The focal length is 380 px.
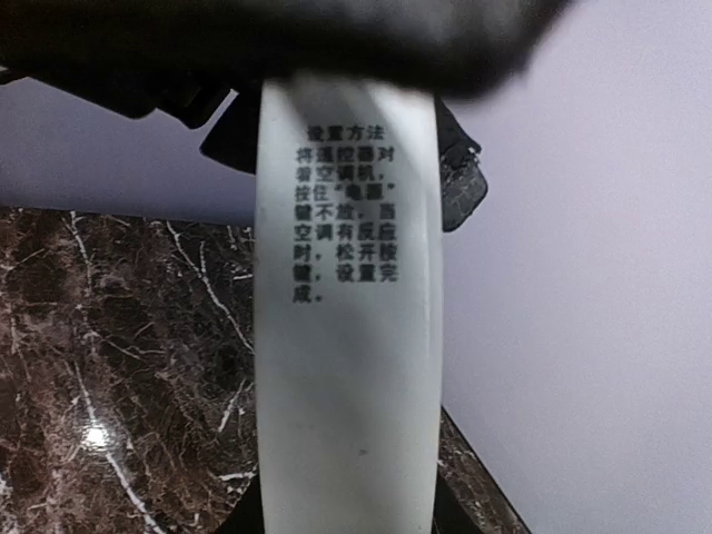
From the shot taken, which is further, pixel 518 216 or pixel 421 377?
pixel 518 216

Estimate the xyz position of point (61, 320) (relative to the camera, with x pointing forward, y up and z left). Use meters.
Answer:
(0.345, -0.060, 0.320)

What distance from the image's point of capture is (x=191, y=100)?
0.352ft

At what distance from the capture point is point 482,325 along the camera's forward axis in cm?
60.4

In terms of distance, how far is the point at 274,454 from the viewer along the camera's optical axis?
0.208 feet

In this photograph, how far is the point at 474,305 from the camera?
616 millimetres

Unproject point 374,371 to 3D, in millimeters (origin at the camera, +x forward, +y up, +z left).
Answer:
(64, -18, -5)

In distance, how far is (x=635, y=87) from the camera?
0.422 meters

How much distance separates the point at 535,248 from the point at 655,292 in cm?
20.4

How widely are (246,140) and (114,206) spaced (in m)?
0.568

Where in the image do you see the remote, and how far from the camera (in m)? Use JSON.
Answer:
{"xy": [345, 334], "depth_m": 0.065}

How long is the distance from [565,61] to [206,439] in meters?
0.750

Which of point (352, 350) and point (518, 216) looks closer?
point (352, 350)

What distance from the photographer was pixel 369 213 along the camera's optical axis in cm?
6.7

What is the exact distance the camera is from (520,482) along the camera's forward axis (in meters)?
0.524

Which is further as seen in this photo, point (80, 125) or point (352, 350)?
point (80, 125)

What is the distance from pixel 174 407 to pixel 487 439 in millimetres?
498

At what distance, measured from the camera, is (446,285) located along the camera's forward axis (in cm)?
65.5
